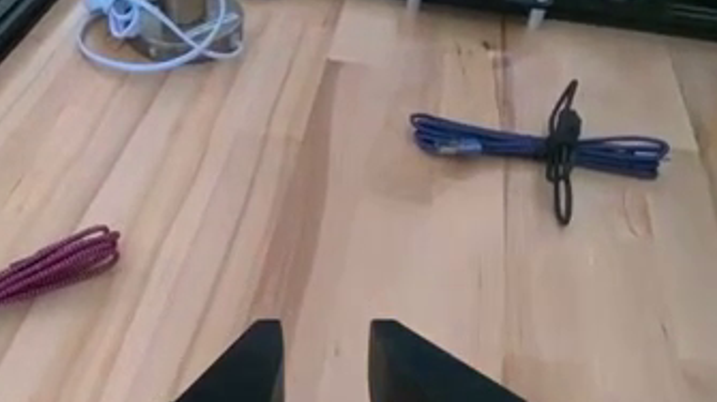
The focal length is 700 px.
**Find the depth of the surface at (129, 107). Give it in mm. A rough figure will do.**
Approx. 493 mm

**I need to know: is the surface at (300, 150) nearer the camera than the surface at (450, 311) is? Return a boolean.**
False

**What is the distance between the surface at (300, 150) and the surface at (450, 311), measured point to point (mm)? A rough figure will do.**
Approx. 157 mm

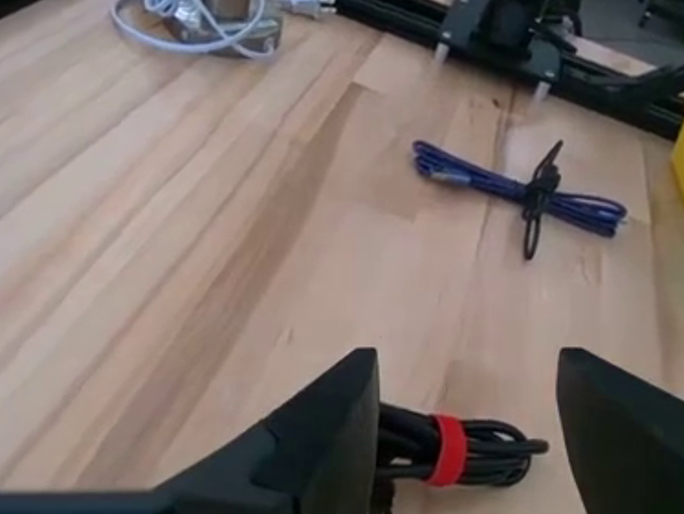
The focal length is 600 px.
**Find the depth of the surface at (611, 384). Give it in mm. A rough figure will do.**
Approx. 83 mm

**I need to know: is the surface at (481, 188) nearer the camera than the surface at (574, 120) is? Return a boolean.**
True

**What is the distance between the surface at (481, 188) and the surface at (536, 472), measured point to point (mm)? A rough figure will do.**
Approx. 228 mm

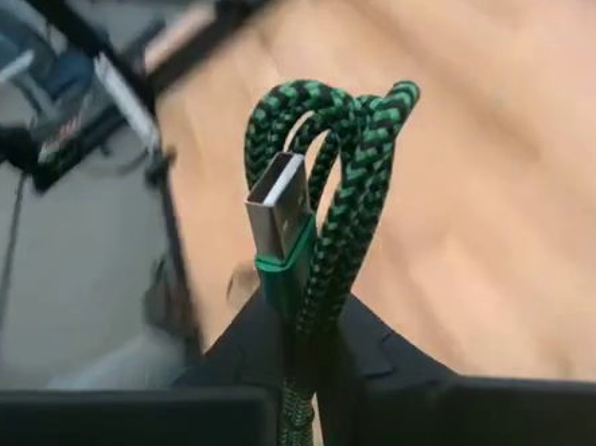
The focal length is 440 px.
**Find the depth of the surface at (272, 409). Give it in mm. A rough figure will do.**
Approx. 35 mm

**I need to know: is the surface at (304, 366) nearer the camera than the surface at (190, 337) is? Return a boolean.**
True

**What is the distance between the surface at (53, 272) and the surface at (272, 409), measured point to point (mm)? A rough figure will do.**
Approx. 2470 mm

